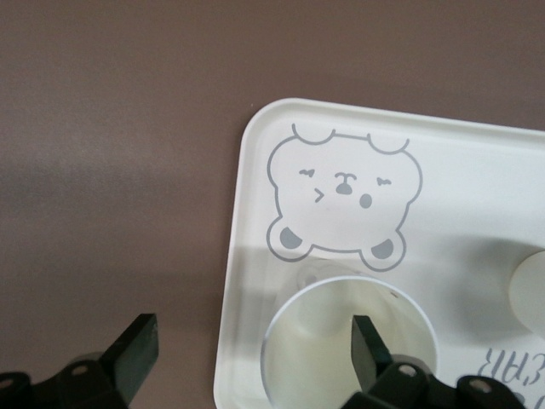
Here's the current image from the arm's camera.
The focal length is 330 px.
Checking: how far is the small cream-white handleless cup near column 306, row 342 from my camera right now (cm)? Tell me briefly.

Roughly 21.1 centimetres from the viewpoint.

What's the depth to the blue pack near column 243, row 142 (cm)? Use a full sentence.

This image doesn't seem to have a blue pack in it.

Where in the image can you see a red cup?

The camera can't see the red cup from here.

How far into the scene is the spot at column 471, row 310, counting from the camera (cm)? Tell me briefly.

Estimated at 22.4 centimetres.

